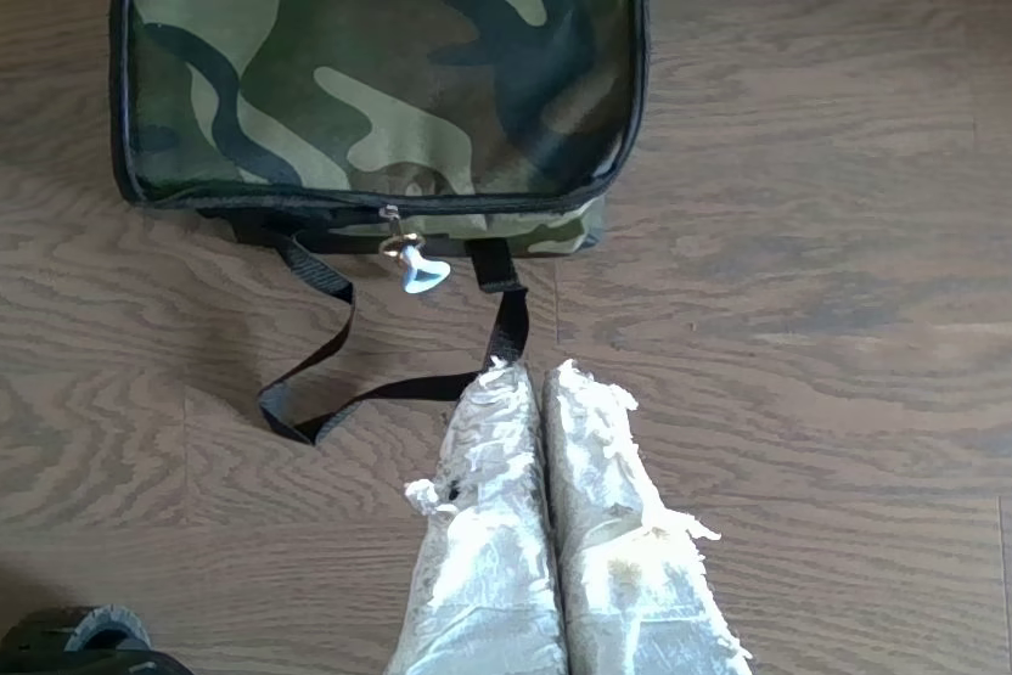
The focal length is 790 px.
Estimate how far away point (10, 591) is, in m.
0.637
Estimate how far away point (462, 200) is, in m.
0.458
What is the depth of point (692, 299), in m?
0.597
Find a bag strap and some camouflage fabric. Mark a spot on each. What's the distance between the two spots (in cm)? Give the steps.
Bag strap: pixel (305, 429), depth ≈ 61.7 cm
Camouflage fabric: pixel (409, 99), depth ≈ 46.0 cm
Gap in the image plane ≈ 21.2 cm
Depth gap = 61.7 - 46.0 = 15.7 cm
Straight-line distance = sqrt(gap in the image plane^2 + depth gap^2) = sqrt(21.2^2 + 15.7^2) = 26.4 cm
